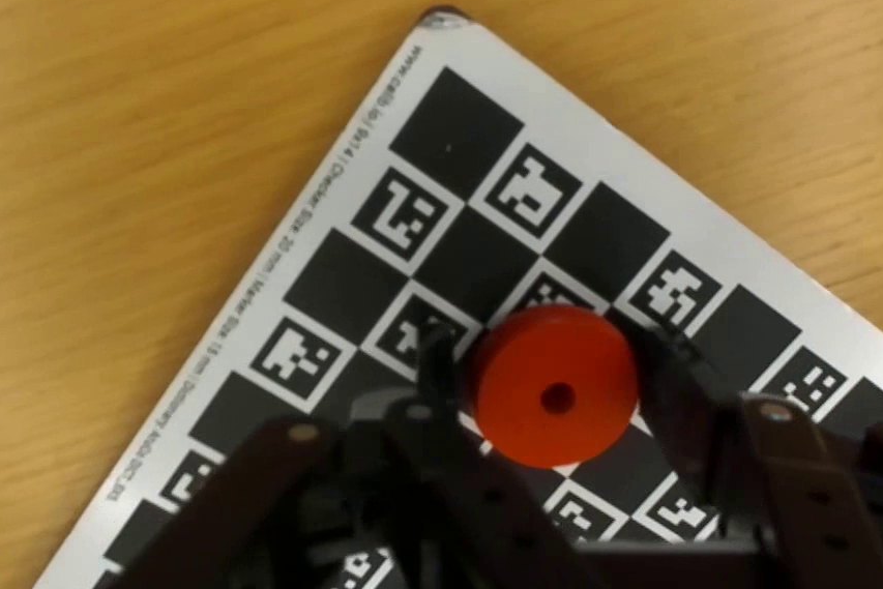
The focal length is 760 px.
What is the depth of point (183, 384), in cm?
16.9
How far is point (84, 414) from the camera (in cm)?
17.6
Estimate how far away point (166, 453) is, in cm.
17.4
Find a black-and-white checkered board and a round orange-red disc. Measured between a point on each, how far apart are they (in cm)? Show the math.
Black-and-white checkered board: at (483, 236), depth ≈ 16.2 cm
Round orange-red disc: at (553, 391), depth ≈ 16.8 cm
Gap in the image plane ≈ 3.8 cm
Depth gap = 16.8 - 16.2 = 0.6 cm
Straight-line distance = √(gap in the image plane² + depth gap²) = √(3.8² + 0.6²) = 3.8 cm
